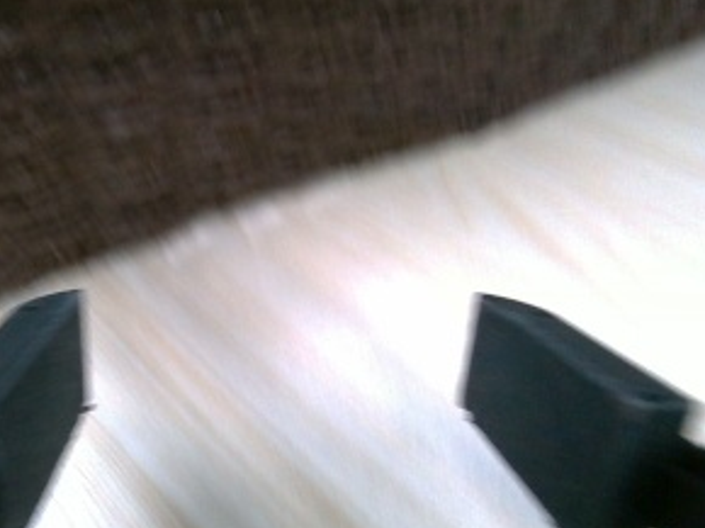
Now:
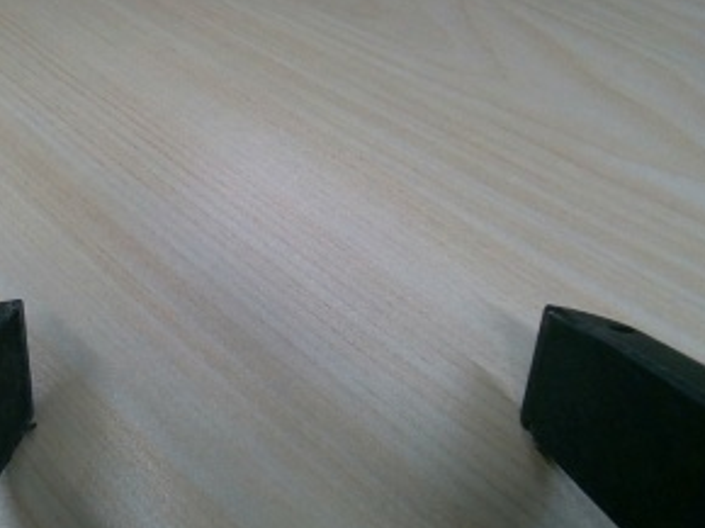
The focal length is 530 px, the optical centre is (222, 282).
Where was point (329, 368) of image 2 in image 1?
[317, 462]
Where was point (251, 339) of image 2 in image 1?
[261, 436]
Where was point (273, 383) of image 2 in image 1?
[275, 471]
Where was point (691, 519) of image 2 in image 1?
on the gripper
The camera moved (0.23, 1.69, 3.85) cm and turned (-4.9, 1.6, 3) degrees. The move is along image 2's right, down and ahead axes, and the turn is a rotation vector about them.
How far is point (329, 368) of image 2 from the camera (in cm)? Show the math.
Same point in image 1: (317, 462)
Lens distortion: small
With the camera's turn undone = (317, 462) rotated by (4.9, -1.6, -3) degrees = (308, 407)
Shift in y = 407 - 368 = 39 px
Pixels from centre = 407 - 282 = 125 px
Depth = (focal length * move down - pixels from centre * move ahead) / shift = (530 * 1.69 - 125 * 3.85) / 39 = (895.7 - 481.25) / 39 = 414.45 / 39 = 10.6 cm
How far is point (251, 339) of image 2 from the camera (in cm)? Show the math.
Same point in image 1: (261, 436)
Lens distortion: small
With the camera's turn undone = (261, 436) rotated by (4.9, -1.6, -3) degrees = (252, 386)
Shift in y = 386 - 339 = 47 px
Pixels from centre = 386 - 282 = 104 px
Depth = (focal length * move down - pixels from centre * move ahead) / shift = (530 * 1.69 - 104 * 3.85) / 47 = (895.7 - 400.4) / 47 = 495.3 / 47 = 10.5 cm
